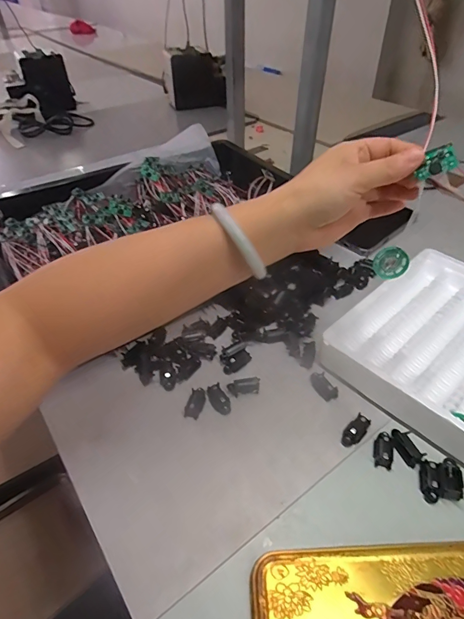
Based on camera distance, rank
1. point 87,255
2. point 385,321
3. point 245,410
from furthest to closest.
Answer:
point 385,321 → point 245,410 → point 87,255

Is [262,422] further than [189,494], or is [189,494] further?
[262,422]

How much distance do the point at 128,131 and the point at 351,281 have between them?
0.943m

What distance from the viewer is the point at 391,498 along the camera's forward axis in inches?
13.68

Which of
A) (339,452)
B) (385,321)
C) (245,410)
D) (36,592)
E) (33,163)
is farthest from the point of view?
(33,163)

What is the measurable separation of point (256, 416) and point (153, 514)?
0.447 ft

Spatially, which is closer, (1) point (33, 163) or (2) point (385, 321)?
(2) point (385, 321)

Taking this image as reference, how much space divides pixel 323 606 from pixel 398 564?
0.066 m

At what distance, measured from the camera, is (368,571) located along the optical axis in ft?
0.959

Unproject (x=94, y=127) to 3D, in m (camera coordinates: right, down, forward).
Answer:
(-0.396, -0.523, 1.122)

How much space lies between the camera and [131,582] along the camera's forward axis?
30.1 cm

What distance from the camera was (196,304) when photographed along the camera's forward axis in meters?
0.312

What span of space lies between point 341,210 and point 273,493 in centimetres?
25.0

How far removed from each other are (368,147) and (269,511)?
1.011 feet

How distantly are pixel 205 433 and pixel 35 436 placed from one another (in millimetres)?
650

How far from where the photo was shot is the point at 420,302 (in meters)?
0.486

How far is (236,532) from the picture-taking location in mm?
326

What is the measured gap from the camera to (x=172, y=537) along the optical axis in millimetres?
325

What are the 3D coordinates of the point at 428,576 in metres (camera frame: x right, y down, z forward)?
(0.145, 0.197, 0.289)

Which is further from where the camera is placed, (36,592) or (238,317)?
(36,592)

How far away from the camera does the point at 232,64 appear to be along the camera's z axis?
2.733 ft

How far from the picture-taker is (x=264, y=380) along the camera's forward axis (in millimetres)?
443

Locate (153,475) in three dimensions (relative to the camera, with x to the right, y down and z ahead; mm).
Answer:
(-74, 156, 367)
